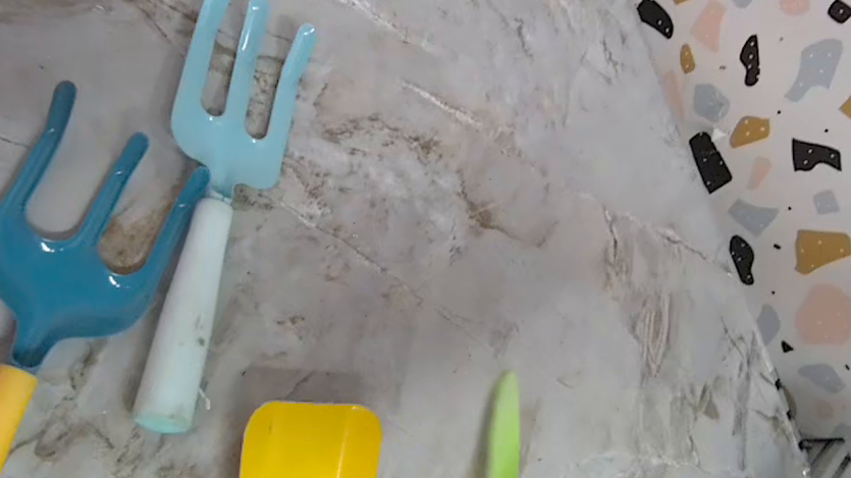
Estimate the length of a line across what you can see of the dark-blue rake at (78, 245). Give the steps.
Actual size ≈ 10.9 cm
Endpoints: (17, 365), (136, 134)
Size in the image = √((136 − 17)² + (365 − 134)²) = 260 px
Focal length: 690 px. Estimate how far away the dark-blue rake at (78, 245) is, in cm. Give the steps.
Depth = focal length × actual size / size in the image = 690 × 10.9 / 260 = 28.9 cm
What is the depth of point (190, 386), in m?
0.303
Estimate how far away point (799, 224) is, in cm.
65.3
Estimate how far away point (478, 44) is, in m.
0.497
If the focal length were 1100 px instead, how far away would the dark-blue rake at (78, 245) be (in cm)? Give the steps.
Depth = focal length × actual size / size in the image = 1100 × 10.9 / 260 = 46.1 cm
